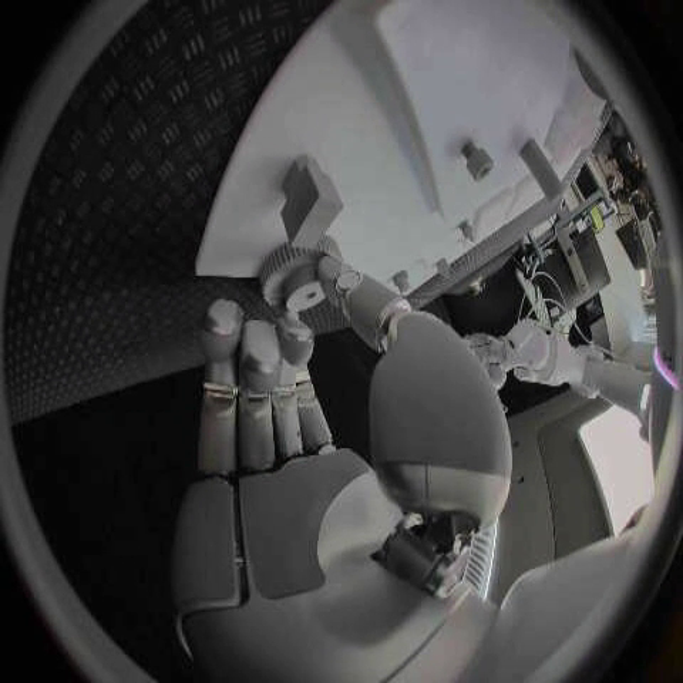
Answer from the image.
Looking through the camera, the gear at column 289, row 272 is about 11.2 cm away.
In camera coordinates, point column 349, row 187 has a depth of 8.9 cm.
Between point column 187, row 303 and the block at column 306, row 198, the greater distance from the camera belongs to point column 187, row 303.
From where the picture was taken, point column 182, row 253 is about 7.6 cm away.
